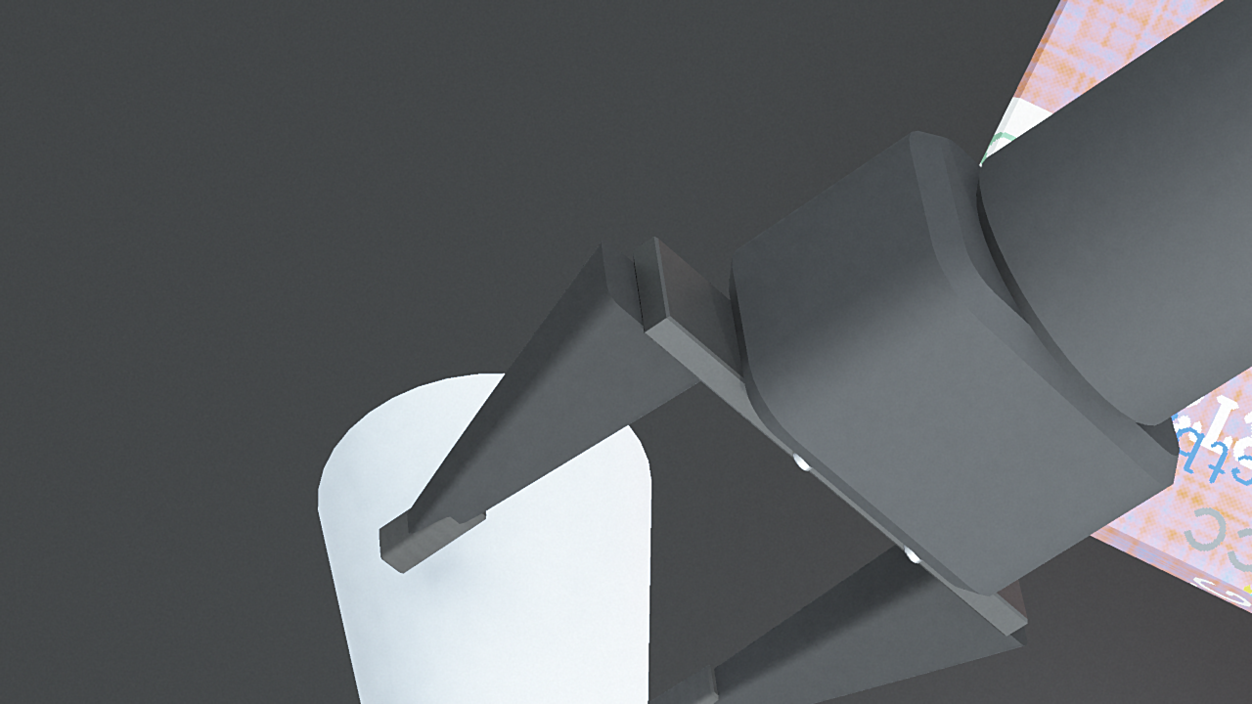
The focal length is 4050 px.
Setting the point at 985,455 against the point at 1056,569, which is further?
the point at 1056,569

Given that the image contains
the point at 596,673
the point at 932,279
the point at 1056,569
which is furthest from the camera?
the point at 1056,569

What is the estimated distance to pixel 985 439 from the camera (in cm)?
73.1

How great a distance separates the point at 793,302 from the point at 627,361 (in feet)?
0.104

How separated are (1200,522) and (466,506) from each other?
0.392 meters

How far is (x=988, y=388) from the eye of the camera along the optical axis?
72.2 cm

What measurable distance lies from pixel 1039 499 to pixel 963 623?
0.172ft

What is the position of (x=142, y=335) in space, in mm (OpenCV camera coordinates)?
(-248, -8, 2072)

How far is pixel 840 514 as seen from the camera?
204.8 centimetres

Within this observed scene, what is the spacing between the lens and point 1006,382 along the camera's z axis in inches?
28.40

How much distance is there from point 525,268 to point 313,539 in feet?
0.578

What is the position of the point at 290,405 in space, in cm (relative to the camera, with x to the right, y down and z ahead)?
(-17.1, 2.7, 206.4)

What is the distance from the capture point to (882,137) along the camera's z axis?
2086mm

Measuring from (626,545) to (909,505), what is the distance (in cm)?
7.5

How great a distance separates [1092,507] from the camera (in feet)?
2.445

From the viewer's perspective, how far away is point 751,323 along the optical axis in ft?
2.408

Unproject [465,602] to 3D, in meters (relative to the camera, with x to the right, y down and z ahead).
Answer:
(-0.030, 0.048, 0.767)

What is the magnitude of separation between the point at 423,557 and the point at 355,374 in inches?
51.35

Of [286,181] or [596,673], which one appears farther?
[286,181]

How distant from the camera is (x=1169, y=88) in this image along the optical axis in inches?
27.87

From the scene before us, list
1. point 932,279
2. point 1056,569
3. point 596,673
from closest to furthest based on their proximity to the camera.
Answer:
1. point 932,279
2. point 596,673
3. point 1056,569

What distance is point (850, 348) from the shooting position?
717 mm
